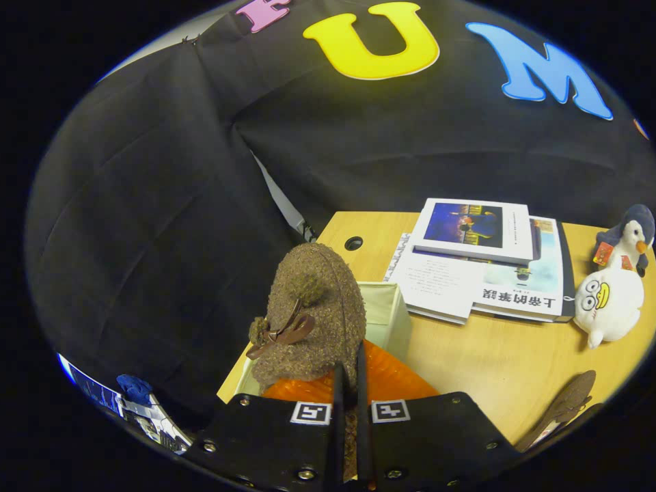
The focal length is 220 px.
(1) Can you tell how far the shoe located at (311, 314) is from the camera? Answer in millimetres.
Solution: 129 millimetres
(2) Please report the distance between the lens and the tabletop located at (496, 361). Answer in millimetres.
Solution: 250 millimetres
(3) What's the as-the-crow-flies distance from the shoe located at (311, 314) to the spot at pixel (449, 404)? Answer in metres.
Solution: 0.095 metres
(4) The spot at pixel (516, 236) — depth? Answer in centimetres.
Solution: 30.2 centimetres
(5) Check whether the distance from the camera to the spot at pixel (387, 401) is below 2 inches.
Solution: no
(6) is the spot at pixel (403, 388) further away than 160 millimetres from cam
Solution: no
